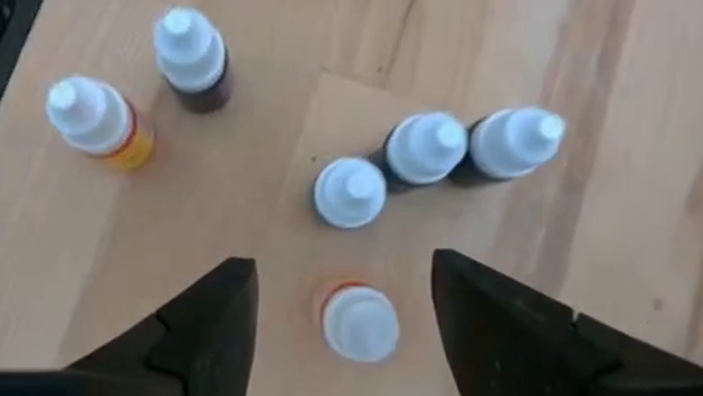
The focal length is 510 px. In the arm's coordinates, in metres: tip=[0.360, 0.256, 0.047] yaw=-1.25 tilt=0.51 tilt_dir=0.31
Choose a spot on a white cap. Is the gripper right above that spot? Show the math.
White cap: at (349, 192)
Spot straight below the gripper: (331, 265)
Error right in the image ≈ 0.000 m
Error up in the image ≈ 0.017 m
Image right, in the arm's axes = (cos(yaw), sin(yaw)) = (cos(-1.25), sin(-1.25)) = (0.315, -0.949)
Image up, in the arm's axes = (-sin(yaw), cos(yaw)) = (0.949, 0.315)
Move = error right × image right + error up × image up = 0.000 × (0.315, -0.949) + 0.017 × (0.949, 0.315) = (0.016, 0.005) m
Target = tip + move = (0.360, 0.256) + (0.016, 0.005) = (0.376, 0.261) m
Distance to move = √(0.016² + 0.005²) = 0.017 m
Lined up (within 0.02 m)? 0.017 < 0.02, so yes
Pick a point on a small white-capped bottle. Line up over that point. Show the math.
Small white-capped bottle: at (104, 129)
Spot straight below the gripper: (331, 265)
Error right in the image ≈ -0.058 m
Error up in the image ≈ 0.032 m
Image right, in the arm's axes = (cos(yaw), sin(yaw)) = (cos(-1.25), sin(-1.25)) = (0.315, -0.949)
Image up, in the arm's axes = (-sin(yaw), cos(yaw)) = (0.949, 0.315)
Move = error right × image right + error up × image up = -0.058 × (0.315, -0.949) + 0.032 × (0.949, 0.315) = (0.012, 0.065) m
Target = tip + move = (0.360, 0.256) + (0.012, 0.065) = (0.372, 0.321) m
Distance to move = √(0.012² + 0.065²) = 0.066 m
Already lined up (within 0.02 m)? 0.066 ≥ 0.02, so no
